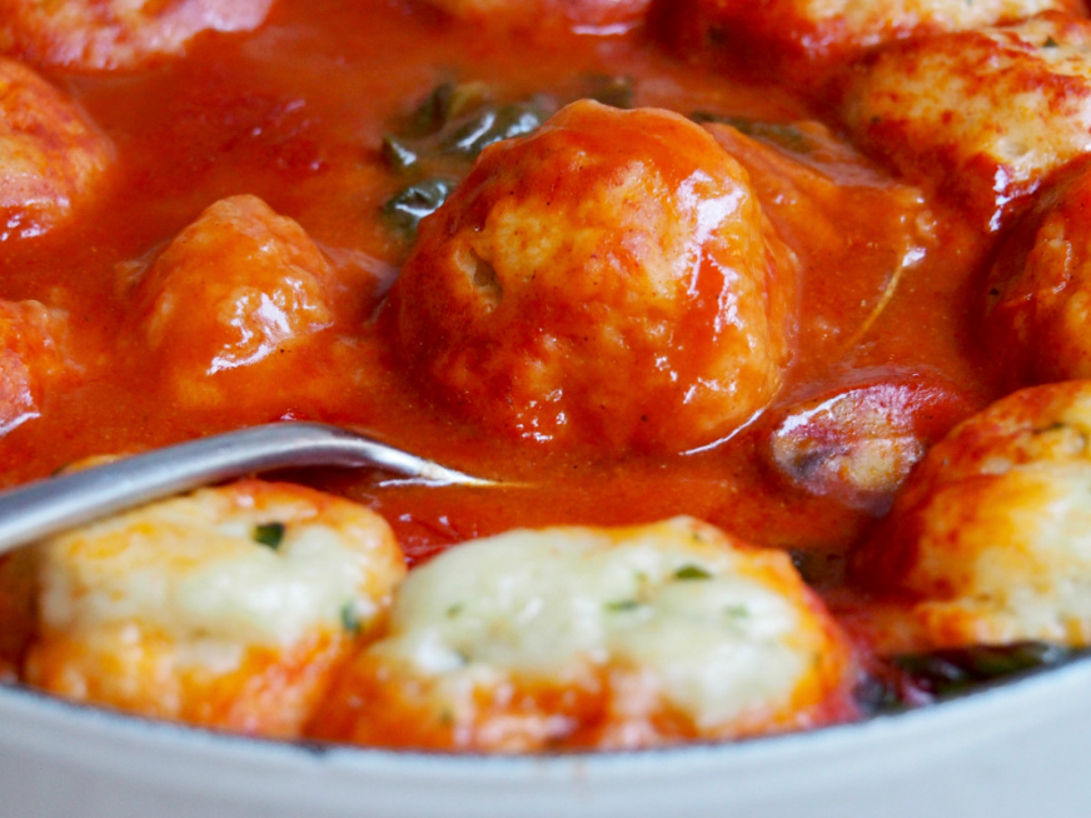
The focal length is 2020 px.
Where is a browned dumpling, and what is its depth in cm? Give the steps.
Location: (599, 285)
Opposite edges: (393, 289), (795, 282)
Span in the image = √((795 - 393)² + (289 - 282)²) = 402 px
True span ≈ 5.2 cm
Depth = focal length × true span / span in the image = 2020 × 5.2 / 402 = 26.1 cm
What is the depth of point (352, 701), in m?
0.211
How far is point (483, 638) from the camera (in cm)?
21.2
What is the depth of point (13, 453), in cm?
26.2
